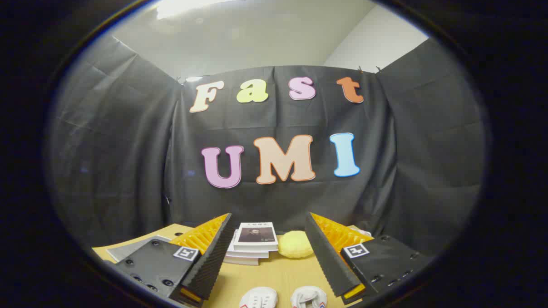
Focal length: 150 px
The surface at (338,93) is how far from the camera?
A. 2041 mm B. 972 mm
B
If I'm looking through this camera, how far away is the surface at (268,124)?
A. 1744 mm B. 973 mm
B
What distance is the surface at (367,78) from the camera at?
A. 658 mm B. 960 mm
B
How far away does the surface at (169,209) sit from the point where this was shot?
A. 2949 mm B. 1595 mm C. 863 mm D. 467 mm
C
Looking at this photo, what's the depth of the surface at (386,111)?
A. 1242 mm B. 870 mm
B
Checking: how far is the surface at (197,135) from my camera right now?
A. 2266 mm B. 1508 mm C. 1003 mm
C
